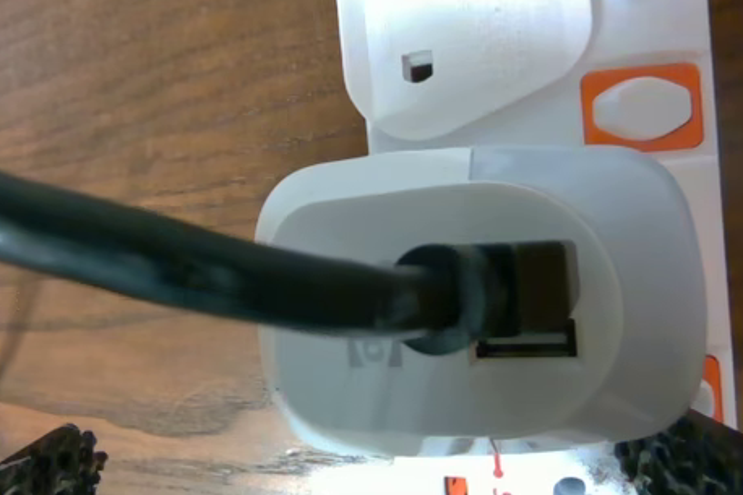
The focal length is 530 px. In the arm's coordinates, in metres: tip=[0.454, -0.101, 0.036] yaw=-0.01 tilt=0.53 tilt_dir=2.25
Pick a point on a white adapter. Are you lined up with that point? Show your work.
White adapter: pixel (373, 396)
Going straight down, the gripper lands at: (332, 455)
Error right in the picture ~ 0.011 m
Error up in the picture ~ 0.015 m
Picture right, in the arm's axes = (cos(yaw), sin(yaw)) = (cos(-0.01), sin(-0.01)) = (1.000, -0.010)
Picture up, in the arm's axes = (-sin(yaw), cos(yaw)) = (0.010, 1.000)
Move = error right * picture right + error up * picture up = 0.011 * (1.000, -0.010) + 0.015 * (0.010, 1.000) = (0.011, 0.015) m
Target = tip + move = (0.454, -0.101) + (0.011, 0.015) = (0.465, -0.086) m
Distance to move = sqrt(0.011**2 + 0.015**2) = 0.019 m
Lined up (within 0.02 m)? 0.019 < 0.02, so yes
